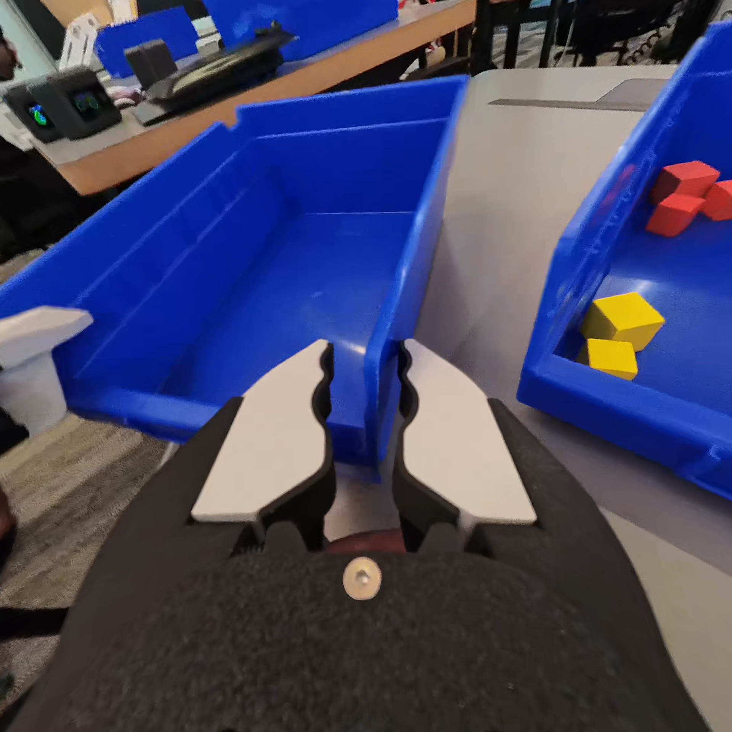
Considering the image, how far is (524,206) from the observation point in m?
0.300

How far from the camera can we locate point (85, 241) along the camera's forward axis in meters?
0.189

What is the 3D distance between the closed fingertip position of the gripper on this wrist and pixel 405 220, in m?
0.212

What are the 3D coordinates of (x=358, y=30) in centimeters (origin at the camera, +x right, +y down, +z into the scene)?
(-1.2, -58.2, 53.2)

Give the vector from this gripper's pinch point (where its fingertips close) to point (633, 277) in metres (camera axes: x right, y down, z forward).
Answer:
(0.192, -0.054, 0.076)

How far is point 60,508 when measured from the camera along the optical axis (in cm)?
104.7

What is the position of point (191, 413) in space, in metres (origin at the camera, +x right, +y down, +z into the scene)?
(-0.082, 0.022, 0.144)

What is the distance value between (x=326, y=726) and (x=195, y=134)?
525 mm

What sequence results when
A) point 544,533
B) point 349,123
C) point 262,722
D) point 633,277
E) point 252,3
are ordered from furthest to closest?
1. point 252,3
2. point 349,123
3. point 633,277
4. point 544,533
5. point 262,722

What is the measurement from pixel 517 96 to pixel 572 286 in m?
0.563

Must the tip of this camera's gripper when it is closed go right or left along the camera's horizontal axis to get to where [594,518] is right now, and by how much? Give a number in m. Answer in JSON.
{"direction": "right", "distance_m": 0.047}

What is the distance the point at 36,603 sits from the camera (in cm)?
87.7

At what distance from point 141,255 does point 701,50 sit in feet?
1.348

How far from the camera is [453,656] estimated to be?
41mm

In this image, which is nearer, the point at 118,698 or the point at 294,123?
the point at 118,698

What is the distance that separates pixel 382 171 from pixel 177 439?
278 mm

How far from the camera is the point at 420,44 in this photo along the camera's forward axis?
0.531 meters

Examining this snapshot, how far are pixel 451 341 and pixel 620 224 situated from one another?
0.113 m

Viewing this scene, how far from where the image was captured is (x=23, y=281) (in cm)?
16.7

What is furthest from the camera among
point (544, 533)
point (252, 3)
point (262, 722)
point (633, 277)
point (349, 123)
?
point (252, 3)

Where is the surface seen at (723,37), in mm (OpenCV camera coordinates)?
(239, -220, 206)

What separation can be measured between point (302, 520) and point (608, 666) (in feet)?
0.184

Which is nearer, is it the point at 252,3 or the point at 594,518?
the point at 594,518

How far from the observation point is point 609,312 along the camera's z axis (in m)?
0.172

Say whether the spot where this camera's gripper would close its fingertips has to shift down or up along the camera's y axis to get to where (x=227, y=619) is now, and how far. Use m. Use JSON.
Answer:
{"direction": "down", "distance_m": 0.046}

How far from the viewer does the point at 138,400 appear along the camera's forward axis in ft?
0.513

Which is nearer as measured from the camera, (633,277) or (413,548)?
(413,548)
